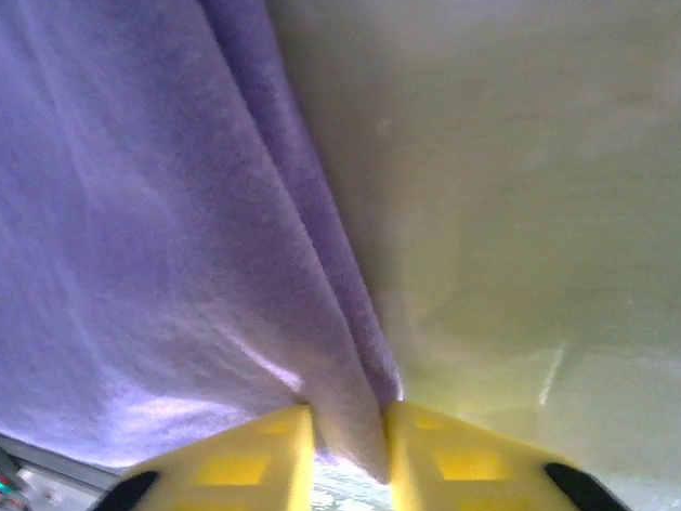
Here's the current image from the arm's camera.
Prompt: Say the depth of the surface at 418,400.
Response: 90 mm

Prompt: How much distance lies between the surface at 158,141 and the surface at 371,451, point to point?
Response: 70 mm

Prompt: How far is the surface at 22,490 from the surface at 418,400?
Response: 408 mm

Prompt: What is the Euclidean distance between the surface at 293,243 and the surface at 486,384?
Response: 46 mm

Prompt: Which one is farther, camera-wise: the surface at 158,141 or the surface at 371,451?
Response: The surface at 371,451

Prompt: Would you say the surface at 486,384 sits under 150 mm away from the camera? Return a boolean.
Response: True

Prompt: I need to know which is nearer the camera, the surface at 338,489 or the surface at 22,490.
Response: The surface at 338,489

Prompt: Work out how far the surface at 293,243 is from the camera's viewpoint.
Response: 66 mm

